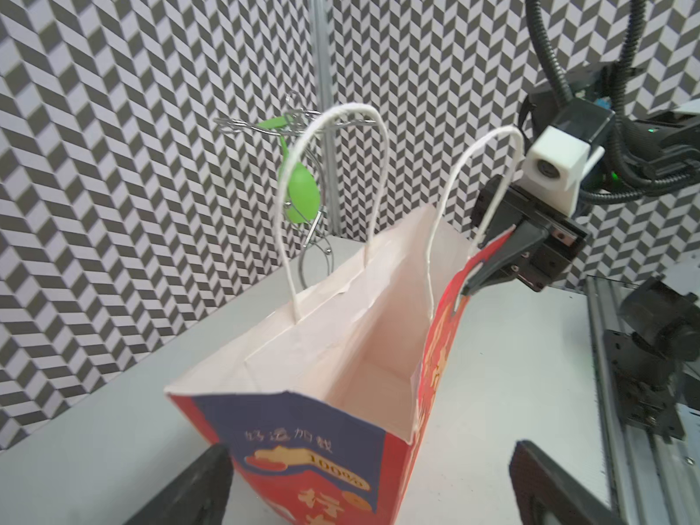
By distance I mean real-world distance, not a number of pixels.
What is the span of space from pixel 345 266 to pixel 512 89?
0.613m

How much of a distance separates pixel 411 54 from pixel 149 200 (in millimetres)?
621

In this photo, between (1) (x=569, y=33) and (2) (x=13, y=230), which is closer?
(2) (x=13, y=230)

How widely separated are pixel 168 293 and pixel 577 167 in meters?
0.632

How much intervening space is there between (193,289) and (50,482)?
327mm

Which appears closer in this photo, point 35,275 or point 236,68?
point 35,275

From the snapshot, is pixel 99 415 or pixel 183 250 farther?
pixel 183 250

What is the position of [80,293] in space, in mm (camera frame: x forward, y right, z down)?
(451, -405, 46)

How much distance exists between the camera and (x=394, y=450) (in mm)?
129

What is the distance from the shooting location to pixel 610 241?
63.2 centimetres

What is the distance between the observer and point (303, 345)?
8.21 inches

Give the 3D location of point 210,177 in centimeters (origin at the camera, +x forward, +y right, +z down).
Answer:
(60.4, -27.6, -15.5)

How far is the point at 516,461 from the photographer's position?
0.272ft

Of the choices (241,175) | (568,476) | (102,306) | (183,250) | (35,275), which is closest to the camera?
(568,476)

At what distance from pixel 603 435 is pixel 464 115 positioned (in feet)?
2.053

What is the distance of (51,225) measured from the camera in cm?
41.4

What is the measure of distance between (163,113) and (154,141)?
0.154 feet

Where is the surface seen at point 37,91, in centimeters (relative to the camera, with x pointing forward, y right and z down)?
(38.9, -38.4, -19.5)

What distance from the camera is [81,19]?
413 mm

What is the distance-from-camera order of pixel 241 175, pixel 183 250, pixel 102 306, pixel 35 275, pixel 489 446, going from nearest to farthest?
pixel 489 446, pixel 35 275, pixel 102 306, pixel 183 250, pixel 241 175

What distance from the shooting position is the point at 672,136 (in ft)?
0.884

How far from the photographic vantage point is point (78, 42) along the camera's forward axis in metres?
0.414

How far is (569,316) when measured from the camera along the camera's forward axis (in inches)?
22.33
